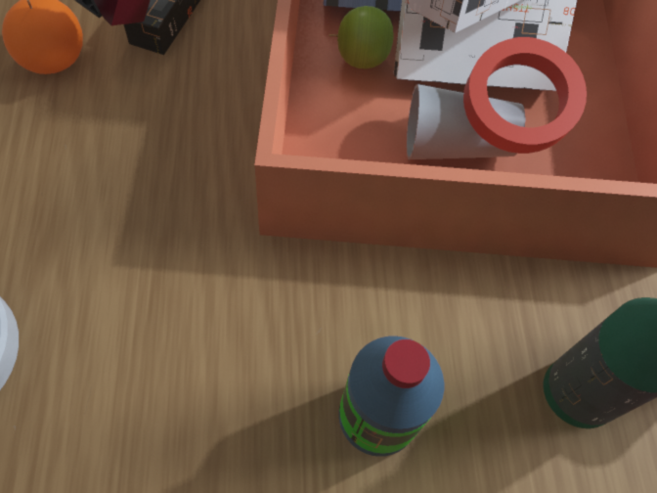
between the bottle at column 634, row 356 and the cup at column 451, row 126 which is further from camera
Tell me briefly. I think the cup.
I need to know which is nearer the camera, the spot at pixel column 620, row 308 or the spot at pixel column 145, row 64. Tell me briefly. Looks like the spot at pixel column 620, row 308.
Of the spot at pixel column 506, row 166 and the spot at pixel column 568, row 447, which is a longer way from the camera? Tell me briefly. My answer is the spot at pixel column 506, row 166.
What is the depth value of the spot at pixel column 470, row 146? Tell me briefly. The depth is 64.8 cm.
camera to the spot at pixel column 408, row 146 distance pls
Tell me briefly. Close to 69.7 cm.
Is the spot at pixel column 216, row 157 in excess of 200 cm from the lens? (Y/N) N
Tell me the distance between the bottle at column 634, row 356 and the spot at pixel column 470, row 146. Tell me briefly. Approximately 26.9 cm.
